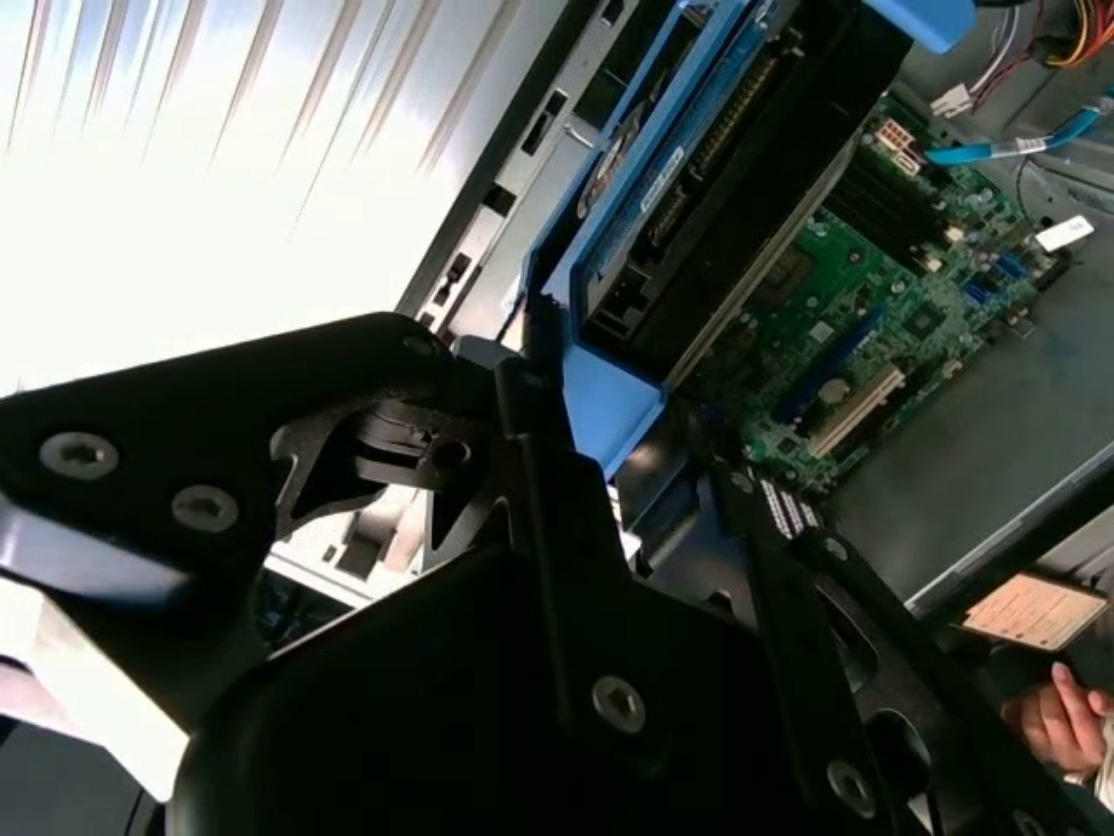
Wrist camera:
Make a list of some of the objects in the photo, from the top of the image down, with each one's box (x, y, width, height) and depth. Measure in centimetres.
1. white cable connector: [931, 84, 42, 34]; 39.4 cm
2. blue cable: [924, 87, 190, 78]; 37.1 cm
3. green motherboard: [681, 98, 386, 397]; 44.9 cm

